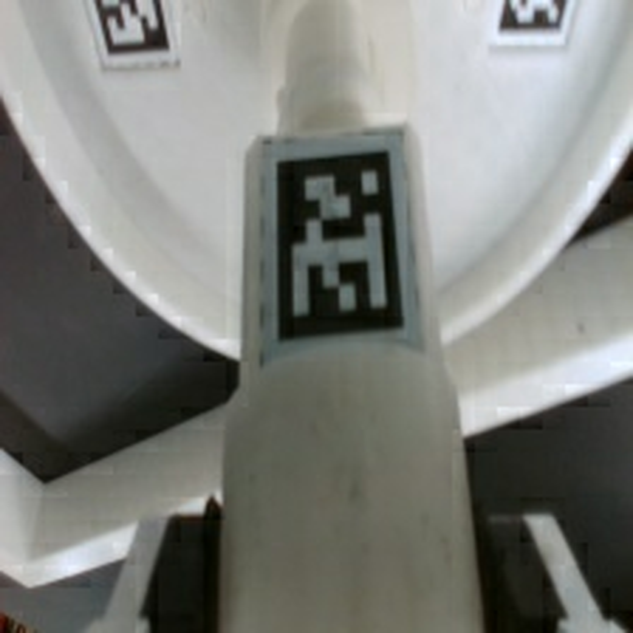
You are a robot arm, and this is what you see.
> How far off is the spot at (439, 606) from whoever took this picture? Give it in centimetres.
In camera coordinates, the spot at (439, 606) has a depth of 6.9 centimetres.
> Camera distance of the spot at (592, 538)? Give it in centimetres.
From the viewpoint of this photo, the spot at (592, 538) is 35.4 centimetres away.
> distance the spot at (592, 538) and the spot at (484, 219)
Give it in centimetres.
The 3D distance between the spot at (592, 538) and the spot at (484, 219) comes to 25.4 centimetres.
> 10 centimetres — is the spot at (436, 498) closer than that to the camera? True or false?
True
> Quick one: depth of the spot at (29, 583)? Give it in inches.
The z-distance from the camera to the spot at (29, 583) is 11.5 inches.
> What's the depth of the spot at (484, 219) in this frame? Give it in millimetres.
From the lens, the spot at (484, 219) is about 187 millimetres away.
